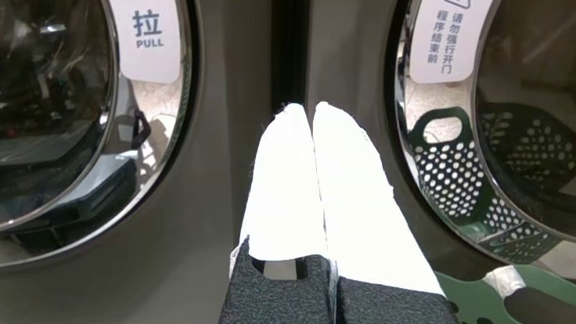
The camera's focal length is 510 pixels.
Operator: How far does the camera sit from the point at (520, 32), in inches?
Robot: 16.4
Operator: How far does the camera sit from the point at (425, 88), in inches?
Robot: 17.4
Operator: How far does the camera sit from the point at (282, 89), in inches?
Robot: 20.1
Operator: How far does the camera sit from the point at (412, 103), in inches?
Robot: 17.8
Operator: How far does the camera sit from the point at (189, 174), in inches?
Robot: 20.7
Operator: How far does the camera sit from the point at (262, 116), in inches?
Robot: 20.2
